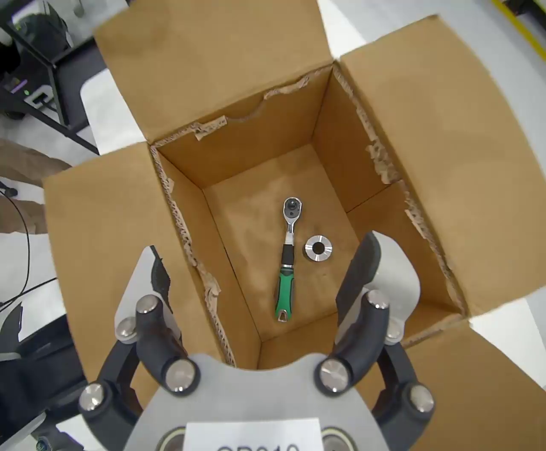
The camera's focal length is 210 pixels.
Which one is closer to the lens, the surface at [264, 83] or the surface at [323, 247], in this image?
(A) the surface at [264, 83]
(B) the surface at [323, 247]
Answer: A
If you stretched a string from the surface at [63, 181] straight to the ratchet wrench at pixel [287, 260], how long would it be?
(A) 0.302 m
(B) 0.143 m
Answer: A
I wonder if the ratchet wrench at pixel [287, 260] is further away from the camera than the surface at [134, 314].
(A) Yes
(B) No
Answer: A
